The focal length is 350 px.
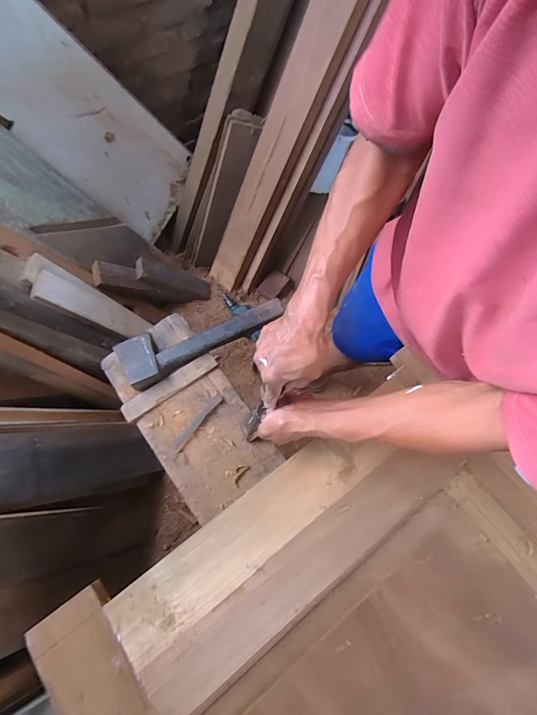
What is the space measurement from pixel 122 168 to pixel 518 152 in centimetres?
118.1

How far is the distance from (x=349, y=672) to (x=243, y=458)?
336 mm

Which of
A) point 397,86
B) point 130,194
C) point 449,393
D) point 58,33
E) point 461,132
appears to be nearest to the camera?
point 461,132

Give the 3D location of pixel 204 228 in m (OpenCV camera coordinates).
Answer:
(-0.239, -0.486, 1.330)

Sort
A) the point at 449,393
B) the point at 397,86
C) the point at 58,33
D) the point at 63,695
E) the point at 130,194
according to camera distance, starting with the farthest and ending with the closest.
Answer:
the point at 130,194 → the point at 58,33 → the point at 63,695 → the point at 449,393 → the point at 397,86

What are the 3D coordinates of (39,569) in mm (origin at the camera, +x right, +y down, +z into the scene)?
(-438, 406, 677)

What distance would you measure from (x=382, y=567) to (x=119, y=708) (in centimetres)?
41.3

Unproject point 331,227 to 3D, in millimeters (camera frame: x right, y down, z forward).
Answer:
(72, -149, 406)

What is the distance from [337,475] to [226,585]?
236mm

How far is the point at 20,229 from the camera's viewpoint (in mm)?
874

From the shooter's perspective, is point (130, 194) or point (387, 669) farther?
point (130, 194)

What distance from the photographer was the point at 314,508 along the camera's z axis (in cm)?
56.8

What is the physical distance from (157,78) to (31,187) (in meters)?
0.563

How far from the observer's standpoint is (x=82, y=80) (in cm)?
89.1

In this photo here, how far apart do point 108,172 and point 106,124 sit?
0.128m

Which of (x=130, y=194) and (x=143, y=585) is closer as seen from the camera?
(x=143, y=585)

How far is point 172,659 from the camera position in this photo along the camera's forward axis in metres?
0.494

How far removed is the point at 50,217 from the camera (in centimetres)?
91.2

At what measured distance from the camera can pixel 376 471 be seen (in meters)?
0.584

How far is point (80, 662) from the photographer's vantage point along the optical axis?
49.2 centimetres

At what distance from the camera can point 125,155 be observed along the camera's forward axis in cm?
109.7

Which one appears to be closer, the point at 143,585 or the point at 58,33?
the point at 143,585

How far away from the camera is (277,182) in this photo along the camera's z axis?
1097 millimetres
